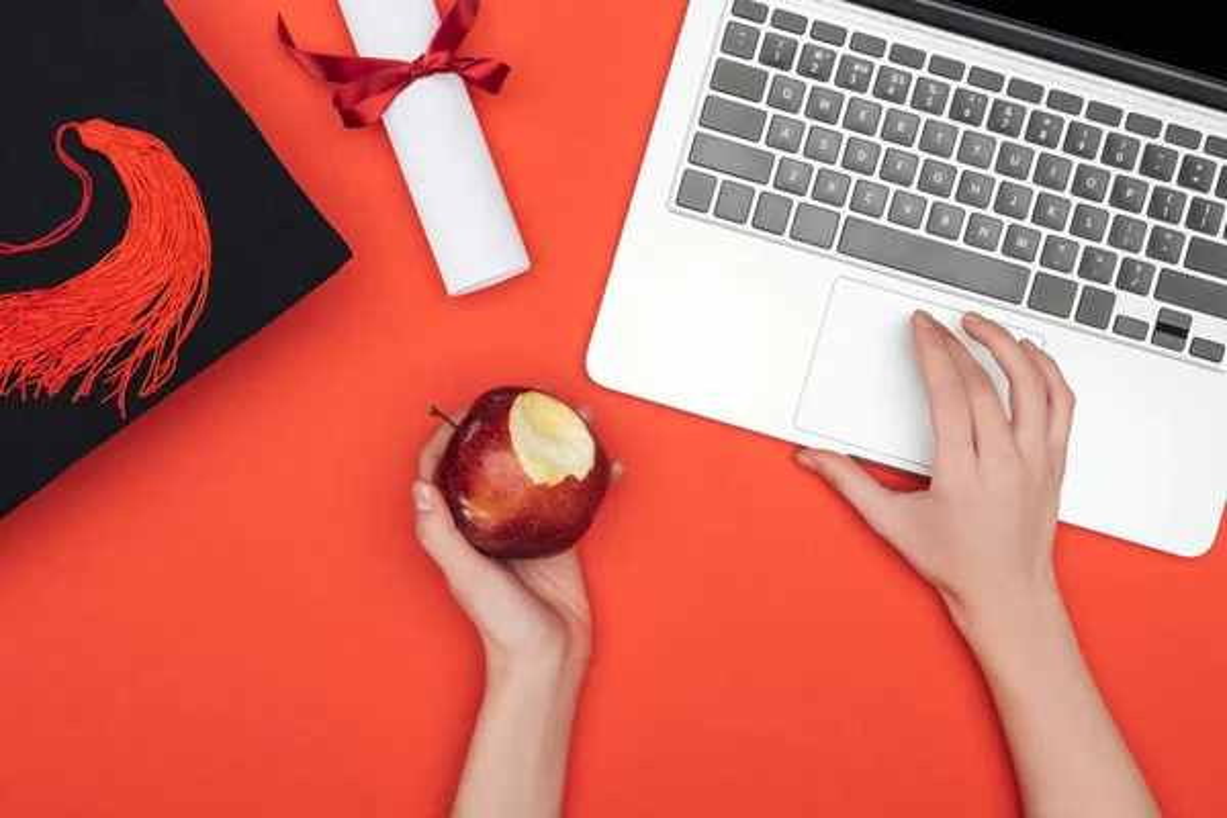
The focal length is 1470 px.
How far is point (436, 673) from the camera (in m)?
0.723
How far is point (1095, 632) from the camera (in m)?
0.736
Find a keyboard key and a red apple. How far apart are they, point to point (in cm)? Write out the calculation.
Keyboard key: pixel (935, 260), depth ≈ 69.9 cm
Red apple: pixel (522, 475), depth ≈ 65.7 cm
Gap across the image ≈ 21.8 cm
Depth gap = 69.9 − 65.7 = 4.2 cm
Distance = √(gap across the image² + depth gap²) = √(21.8² + 4.2²) = 22.2 cm
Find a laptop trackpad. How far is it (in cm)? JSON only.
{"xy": [880, 375], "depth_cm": 70.9}
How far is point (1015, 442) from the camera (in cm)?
70.1
